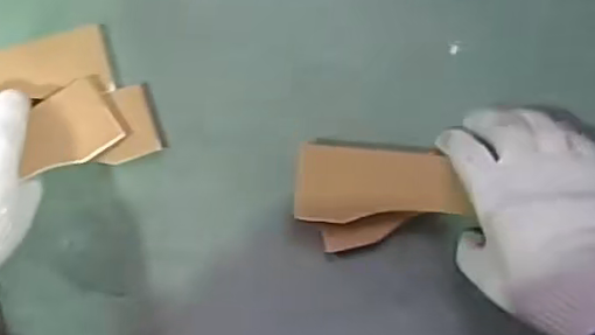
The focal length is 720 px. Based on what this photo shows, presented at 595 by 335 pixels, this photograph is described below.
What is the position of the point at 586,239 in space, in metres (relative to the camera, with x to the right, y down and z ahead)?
(0.173, 0.042, 0.494)

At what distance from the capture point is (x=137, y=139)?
52.7 cm

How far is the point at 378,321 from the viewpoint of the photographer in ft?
1.909

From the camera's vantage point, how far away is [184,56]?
540 mm

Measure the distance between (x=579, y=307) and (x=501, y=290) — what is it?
4.8 cm

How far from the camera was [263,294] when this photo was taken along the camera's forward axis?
56.7 cm

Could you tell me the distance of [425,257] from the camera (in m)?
0.579

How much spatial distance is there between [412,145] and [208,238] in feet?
0.555

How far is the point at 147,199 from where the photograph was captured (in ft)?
1.782

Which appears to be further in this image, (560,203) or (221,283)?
(221,283)

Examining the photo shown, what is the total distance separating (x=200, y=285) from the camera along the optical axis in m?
0.559

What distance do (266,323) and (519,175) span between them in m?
0.211

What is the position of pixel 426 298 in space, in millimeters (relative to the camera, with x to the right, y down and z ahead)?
(91, 95, 582)

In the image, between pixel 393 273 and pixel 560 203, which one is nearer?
pixel 560 203

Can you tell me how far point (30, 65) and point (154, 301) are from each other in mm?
203

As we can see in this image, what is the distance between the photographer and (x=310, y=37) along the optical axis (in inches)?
22.04

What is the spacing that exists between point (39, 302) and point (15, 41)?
0.203 metres

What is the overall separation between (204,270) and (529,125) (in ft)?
0.833

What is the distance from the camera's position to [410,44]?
22.34 inches

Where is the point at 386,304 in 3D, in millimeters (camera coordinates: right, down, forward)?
(63, 101, 581)
